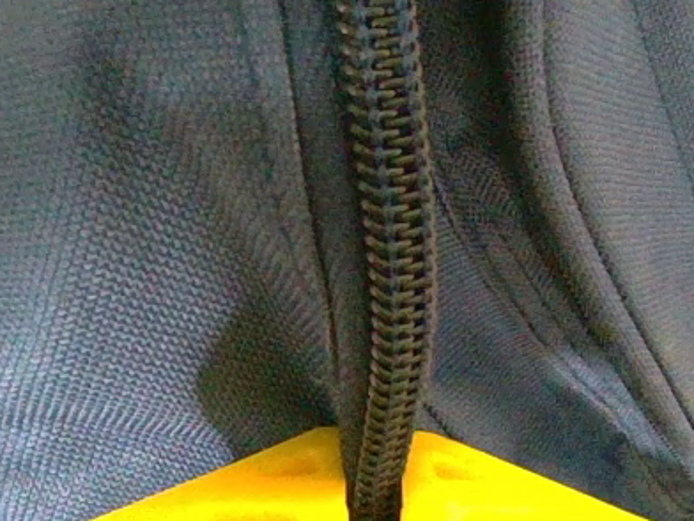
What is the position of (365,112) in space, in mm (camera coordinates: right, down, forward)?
(2, -15, 68)

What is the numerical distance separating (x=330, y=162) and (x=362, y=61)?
0.036ft

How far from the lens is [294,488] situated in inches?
2.89

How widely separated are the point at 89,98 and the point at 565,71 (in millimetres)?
60

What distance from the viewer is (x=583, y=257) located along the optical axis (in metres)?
0.101

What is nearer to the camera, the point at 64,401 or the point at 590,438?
the point at 64,401

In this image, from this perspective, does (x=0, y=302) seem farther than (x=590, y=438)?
No

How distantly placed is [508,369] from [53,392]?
0.223 feet

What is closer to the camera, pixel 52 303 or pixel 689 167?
pixel 52 303

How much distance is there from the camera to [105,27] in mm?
73

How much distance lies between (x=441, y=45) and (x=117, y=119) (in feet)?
0.141

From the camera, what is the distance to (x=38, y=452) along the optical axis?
94 millimetres

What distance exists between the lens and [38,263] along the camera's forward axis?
83 mm

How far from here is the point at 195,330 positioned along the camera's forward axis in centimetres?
8.8

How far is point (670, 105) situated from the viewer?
10.8cm

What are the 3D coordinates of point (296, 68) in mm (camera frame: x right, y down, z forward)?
(-5, -20, 70)

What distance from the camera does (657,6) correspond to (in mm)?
100

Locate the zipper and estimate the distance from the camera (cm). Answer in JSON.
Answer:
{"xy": [376, 183], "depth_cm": 7.0}
